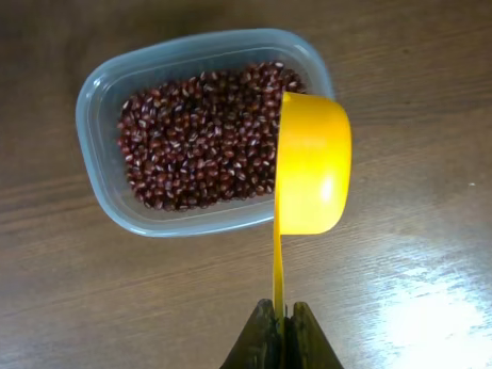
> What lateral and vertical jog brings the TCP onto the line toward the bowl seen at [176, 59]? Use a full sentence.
The horizontal and vertical correction to target the bowl is 0.070 meters left and 0.057 meters up.
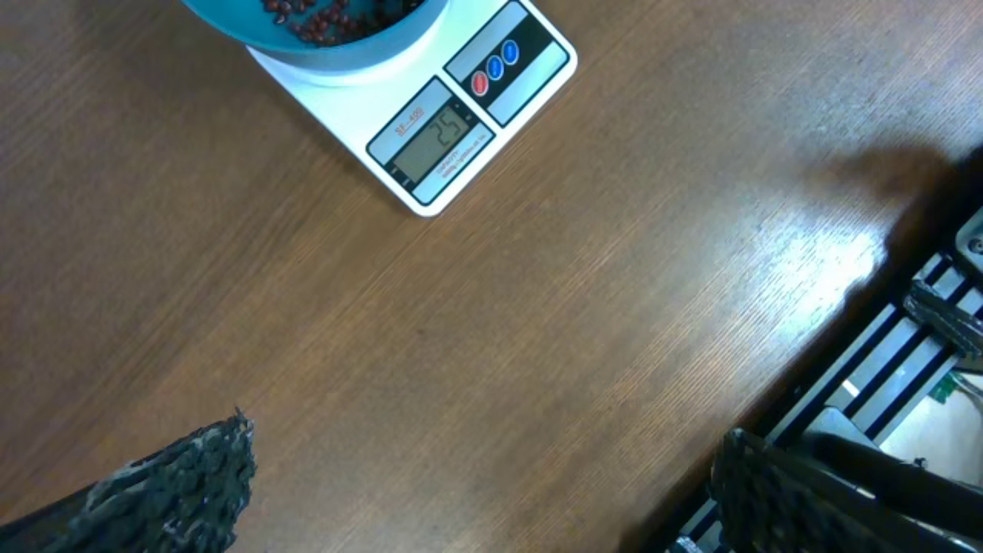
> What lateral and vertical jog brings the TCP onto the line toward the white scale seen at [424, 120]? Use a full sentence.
The horizontal and vertical correction to target the white scale is 0.044 meters left and 0.021 meters up.
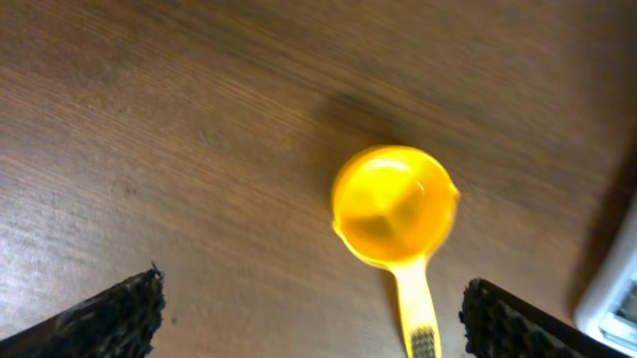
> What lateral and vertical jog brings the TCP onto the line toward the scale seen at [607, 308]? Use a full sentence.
The horizontal and vertical correction to target the scale is 0.182 meters right and 0.090 meters down.
